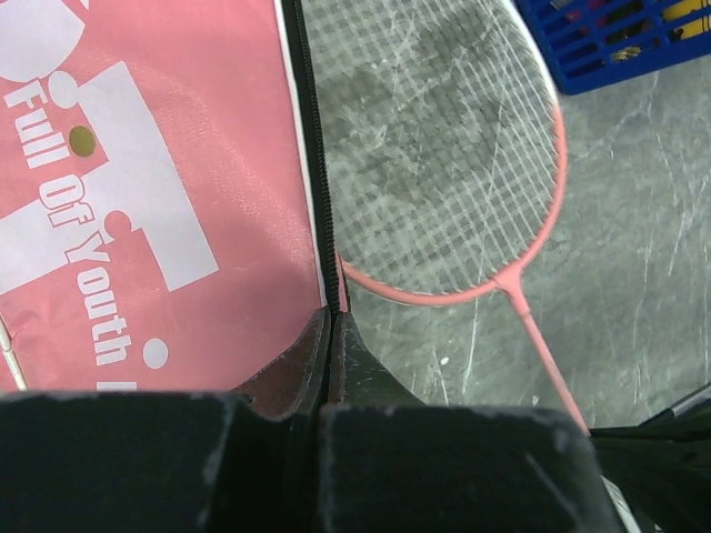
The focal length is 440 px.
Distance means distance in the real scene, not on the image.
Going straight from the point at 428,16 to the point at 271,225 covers 26 cm.
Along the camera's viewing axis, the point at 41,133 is 19 cm out.
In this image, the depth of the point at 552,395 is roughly 39 cm.
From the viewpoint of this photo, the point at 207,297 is 19 cm away.
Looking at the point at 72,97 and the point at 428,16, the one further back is the point at 428,16.
